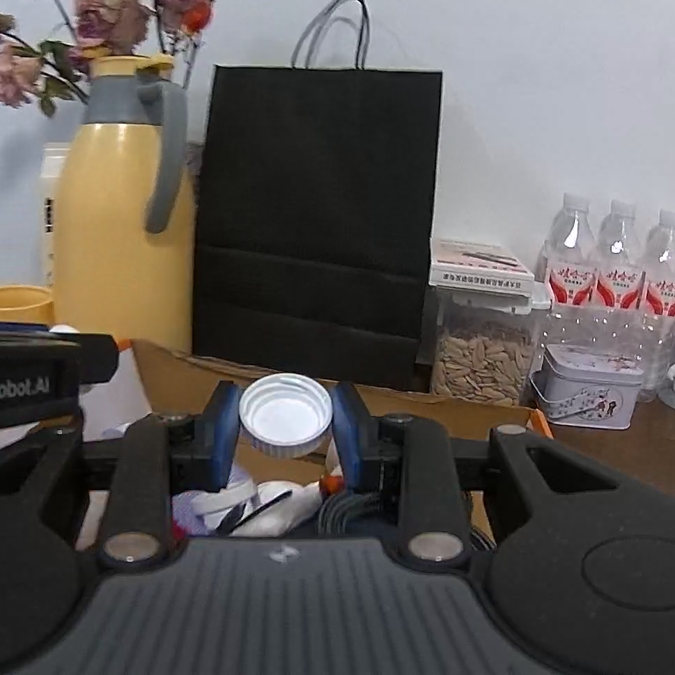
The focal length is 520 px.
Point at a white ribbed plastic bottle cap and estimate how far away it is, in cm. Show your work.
Position in the image: (285, 416)
Edges: (285, 373), (285, 458)
Apparent size = 458 - 373 = 85 px
Physical size ≈ 2.2 cm
Depth = focal length * physical size / apparent size = 520 * 2.2 / 85 = 13.5 cm
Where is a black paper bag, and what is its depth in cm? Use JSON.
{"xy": [320, 216], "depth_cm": 52.7}
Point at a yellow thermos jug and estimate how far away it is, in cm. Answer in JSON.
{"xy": [122, 223], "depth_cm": 42.9}
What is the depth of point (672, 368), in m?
0.501
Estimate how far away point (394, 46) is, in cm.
57.4
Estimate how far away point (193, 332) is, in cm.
58.8
